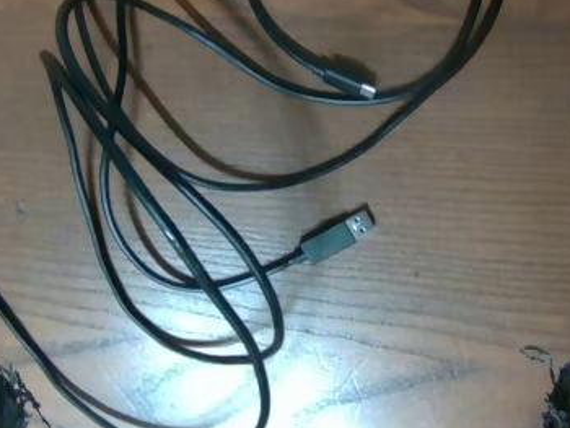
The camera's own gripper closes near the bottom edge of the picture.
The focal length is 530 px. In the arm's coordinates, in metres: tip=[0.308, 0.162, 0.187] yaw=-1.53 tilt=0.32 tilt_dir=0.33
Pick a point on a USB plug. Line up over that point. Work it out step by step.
USB plug: at (346, 231)
Where the gripper would land: (307, 252)
Gap right in the image ≈ 0.021 m
Gap up in the image ≈ 0.012 m
Image right, in the arm's axes = (cos(yaw), sin(yaw)) = (cos(-1.53), sin(-1.53)) = (0.041, -0.999)
Image up, in the arm's axes = (-sin(yaw), cos(yaw)) = (0.999, 0.041)
Move = gap right × image right + gap up × image up = 0.021 × (0.041, -0.999) + 0.012 × (0.999, 0.041) = (0.013, -0.020) m
Target = tip + move = (0.308, 0.162) + (0.013, -0.020) = (0.321, 0.142) m
Length of the move = √(0.013² + (-0.020)²) = 0.024 m
Lined up already (within 0.02 m)? 0.024 ≥ 0.02, so no
